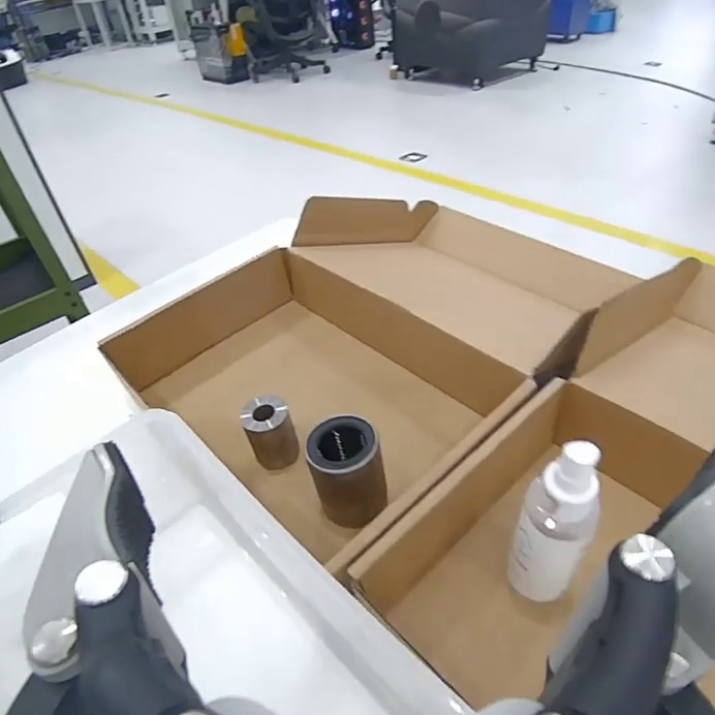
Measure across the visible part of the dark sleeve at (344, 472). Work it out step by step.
True size: about 4.8 cm
Edge pixels: (313, 482), (383, 462)
Size in pixels = sqrt((383 - 313)^2 + (482 - 462)^2) = 73 px
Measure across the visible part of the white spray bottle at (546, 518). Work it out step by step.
True size: about 4.0 cm
Edge pixels: (520, 511), (595, 531)
Size in pixels = sqrt((595 - 520)^2 + (531 - 511)^2) = 78 px
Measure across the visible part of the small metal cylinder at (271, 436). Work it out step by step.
True size: about 5.8 cm
Edge pixels: (259, 401), (282, 469)
Size in pixels = sqrt((282 - 259)^2 + (469 - 401)^2) = 72 px
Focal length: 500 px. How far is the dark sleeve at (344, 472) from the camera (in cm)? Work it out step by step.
Depth = focal length * true size / size in pixels = 500 * 4.8 / 73 = 32.9 cm
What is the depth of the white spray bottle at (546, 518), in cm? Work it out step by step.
Depth = focal length * true size / size in pixels = 500 * 4.0 / 78 = 25.6 cm
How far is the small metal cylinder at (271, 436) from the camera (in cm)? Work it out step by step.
Depth = focal length * true size / size in pixels = 500 * 5.8 / 72 = 40.3 cm
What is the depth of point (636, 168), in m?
2.145
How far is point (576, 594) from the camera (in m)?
0.317
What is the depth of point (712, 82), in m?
2.937
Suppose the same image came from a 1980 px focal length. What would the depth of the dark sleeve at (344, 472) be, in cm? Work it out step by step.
Depth = focal length * true size / size in pixels = 1980 * 4.8 / 73 = 130.2 cm
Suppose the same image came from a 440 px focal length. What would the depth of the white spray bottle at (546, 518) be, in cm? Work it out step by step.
Depth = focal length * true size / size in pixels = 440 * 4.0 / 78 = 22.6 cm
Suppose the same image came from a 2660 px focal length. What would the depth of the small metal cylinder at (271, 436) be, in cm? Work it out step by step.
Depth = focal length * true size / size in pixels = 2660 * 5.8 / 72 = 214.3 cm
